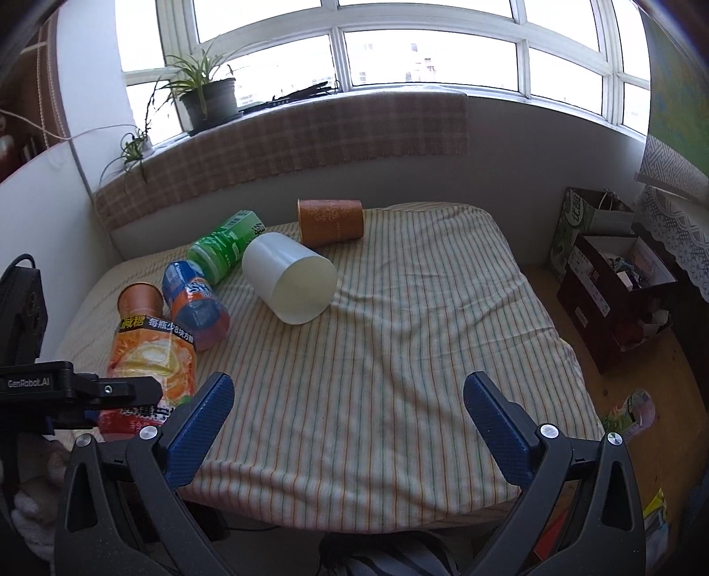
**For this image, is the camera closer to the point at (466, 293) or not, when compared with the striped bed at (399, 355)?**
No

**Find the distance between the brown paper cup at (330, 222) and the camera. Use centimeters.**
33.5 cm

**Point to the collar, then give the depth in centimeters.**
Not in the image

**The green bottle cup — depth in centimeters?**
33.2 cm

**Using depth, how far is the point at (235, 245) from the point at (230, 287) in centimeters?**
5.9 cm

